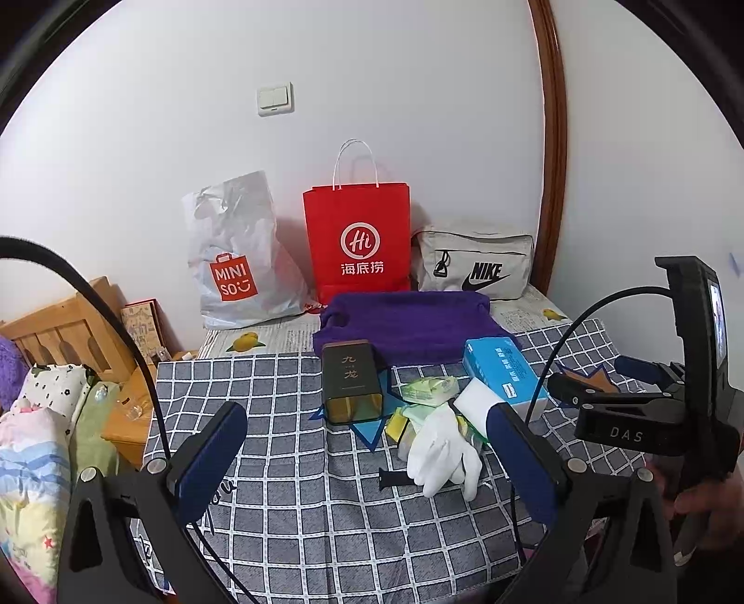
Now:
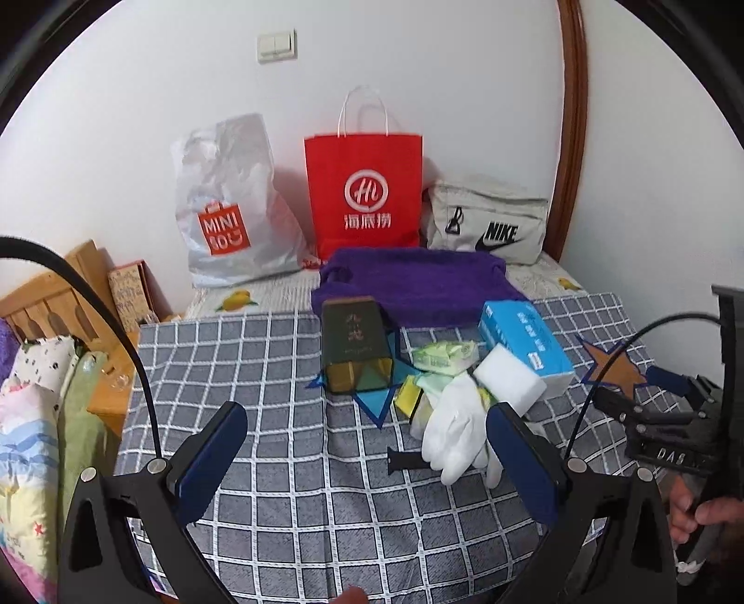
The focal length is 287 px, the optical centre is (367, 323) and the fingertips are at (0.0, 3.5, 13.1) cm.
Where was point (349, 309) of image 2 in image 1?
[346, 351]
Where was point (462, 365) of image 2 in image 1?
[443, 397]
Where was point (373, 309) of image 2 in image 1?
[366, 351]
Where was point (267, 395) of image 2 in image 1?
[275, 425]
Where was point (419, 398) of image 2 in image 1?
[405, 426]
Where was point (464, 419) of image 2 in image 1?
[442, 442]
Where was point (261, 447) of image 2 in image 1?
[271, 469]
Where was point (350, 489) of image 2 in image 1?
[347, 501]
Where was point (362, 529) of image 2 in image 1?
[356, 535]
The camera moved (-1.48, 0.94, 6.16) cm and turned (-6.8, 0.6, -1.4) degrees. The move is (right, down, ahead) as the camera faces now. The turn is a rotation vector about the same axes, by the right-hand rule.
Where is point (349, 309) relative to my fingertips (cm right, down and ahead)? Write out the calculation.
Match in image 1: (346, 351)
Lens distortion: small
Corrected for the turn = (346, 351) rotated by (6.8, -0.6, 1.4) degrees = (343, 316)
Shift in y = 316 - 309 = 7 px, too small to triangulate
Estimated depth ~ 38.3 cm
Right of the camera = (x - centre x) * depth / focal length = (349 - 367) * 38.3 / 287 = -2.4 cm
Down from the camera = (y - centre y) * depth / focal length = (309 - 323) * 38.3 / 287 = -1.9 cm
Offset = (right, down, depth) - fingertips = (-2.4, -1.9, 38.3) - (0.0, 3.5, 13.1) = (-2.4, -5.4, 25.2) cm
If I closed now, would that point be between the fingertips? no
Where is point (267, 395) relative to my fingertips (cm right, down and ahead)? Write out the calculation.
Match in image 1: (275, 425)
Lens distortion: small
Corrected for the turn = (275, 425) rotated by (6.8, -0.6, 1.4) degrees = (273, 386)
Shift in y = 386 - 395 = -9 px, too small to triangulate
Estimated depth ~ 34.5 cm
Right of the camera ~ -12.9 cm
Down from the camera ~ 9.3 cm
Offset = (right, down, depth) - fingertips = (-12.9, 9.3, 34.5) - (0.0, 3.5, 13.1) = (-12.9, 5.8, 21.4) cm
If I closed now, would that point be between the fingertips? no
